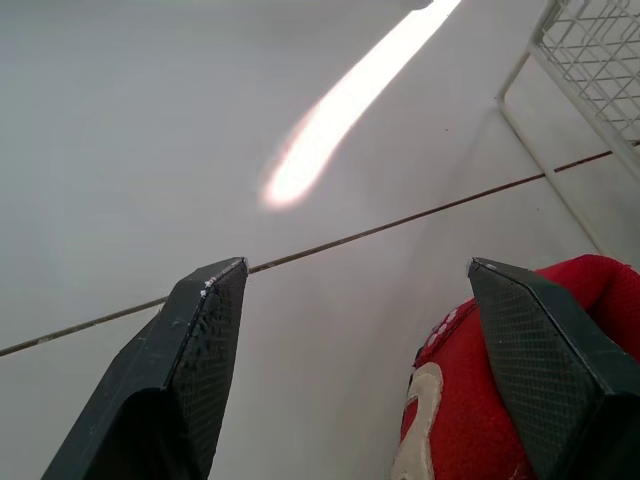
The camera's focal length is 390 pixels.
**depth of point (314, 442)**
125 mm

**depth of point (477, 108)**
226 mm

**depth of point (433, 217)**
187 mm

